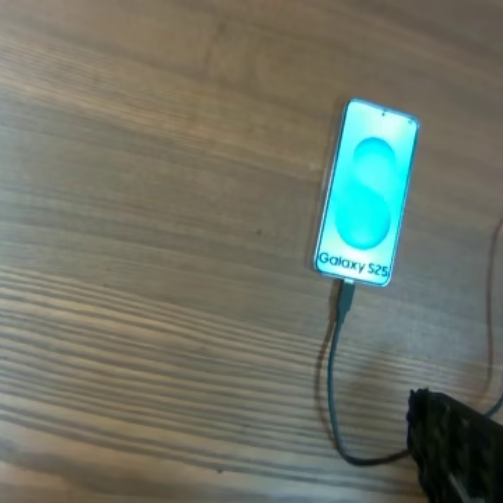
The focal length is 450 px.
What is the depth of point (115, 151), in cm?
33.6
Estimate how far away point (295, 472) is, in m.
0.37
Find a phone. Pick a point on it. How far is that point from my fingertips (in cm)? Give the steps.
Where the fingertips would meet: pixel (201, 413), depth ≈ 9.5 cm
Phone: pixel (368, 180), depth ≈ 37.6 cm
Forward = object depth - fingertip depth = 37.6 - 9.5 = 28.1 cm
Right of the fingertips ≈ 13.6 cm
Down from the fingertips ≈ -9.4 cm
Total distance = √(forward² + right² + down²) = √(28.1² + 13.6² + (-9.4)²) = 32.6 cm
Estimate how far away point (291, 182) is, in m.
0.37
